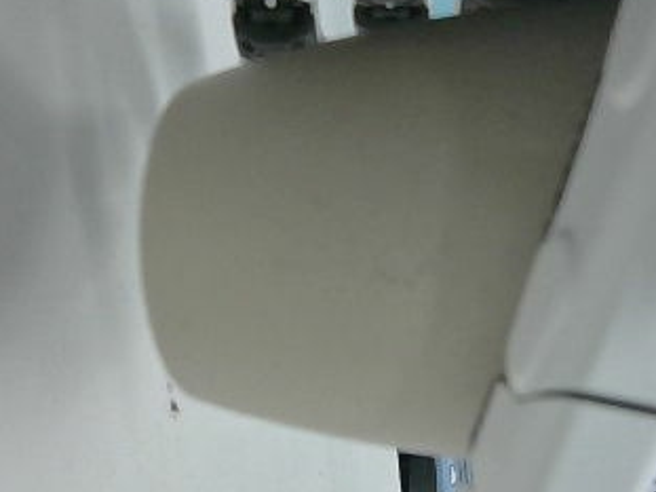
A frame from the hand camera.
Q: How far does the camera sit from the spot at x=195, y=9 in millimetres? A rough figure will do. Say it as you would aloud.
A: two hundred ninety-three millimetres
Q: What distance separates the spot at x=551, y=254 from the camera in millimetres? A rough figure will do. Say it as you would aloud.
A: ninety millimetres
Q: If you stretched a string from the spot at x=178, y=174 straight to the spot at x=121, y=43, how long would it be in millimetres? A rough figure will do. Say it as you would aloud.
A: one hundred twenty-seven millimetres
Q: What is the true 3D distance from the spot at x=551, y=254 to the spot at x=395, y=163 in millimetres? A rough figure will do. Say it as you would aloud.
A: twenty-eight millimetres
